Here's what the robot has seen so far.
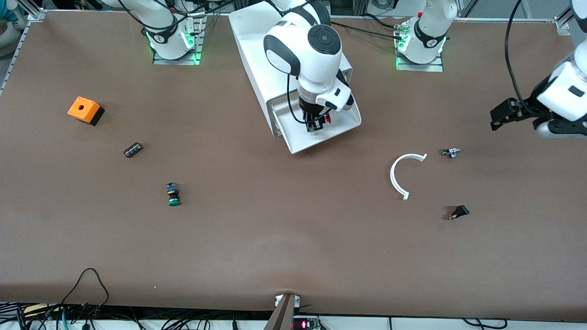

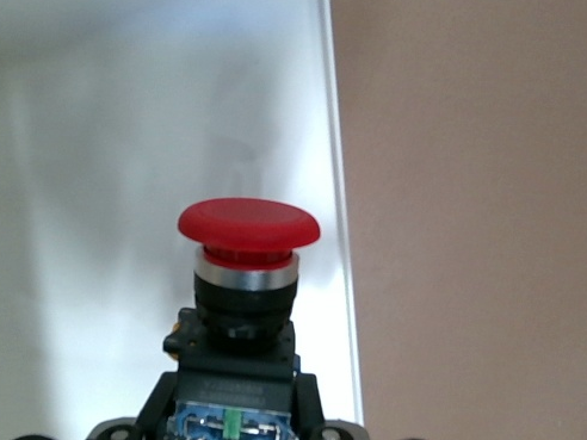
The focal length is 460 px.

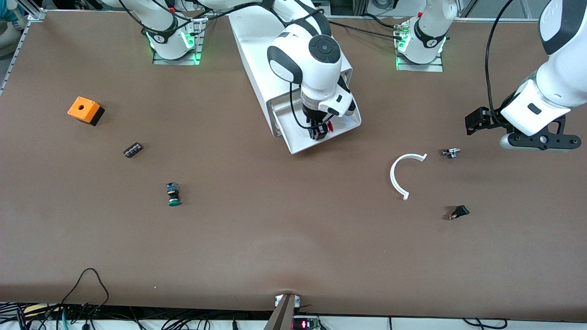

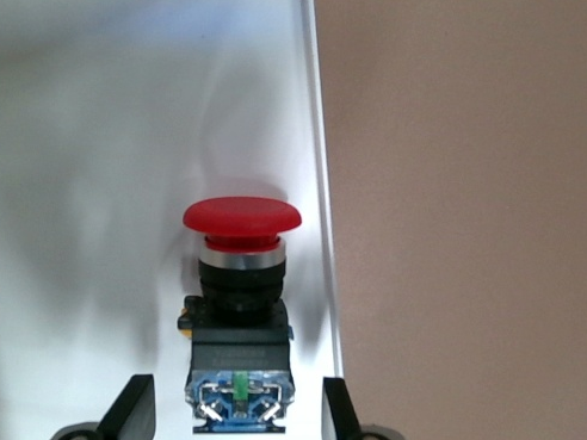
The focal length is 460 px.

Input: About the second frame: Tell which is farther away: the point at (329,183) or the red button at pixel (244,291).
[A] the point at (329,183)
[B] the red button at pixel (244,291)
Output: [A]
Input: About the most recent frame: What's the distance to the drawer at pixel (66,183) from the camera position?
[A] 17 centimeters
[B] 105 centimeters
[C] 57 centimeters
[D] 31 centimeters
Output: [A]
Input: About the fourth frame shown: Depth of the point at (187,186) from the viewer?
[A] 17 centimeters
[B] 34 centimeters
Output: [A]
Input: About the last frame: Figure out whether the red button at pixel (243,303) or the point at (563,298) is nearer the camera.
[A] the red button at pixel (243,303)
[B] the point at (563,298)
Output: [A]
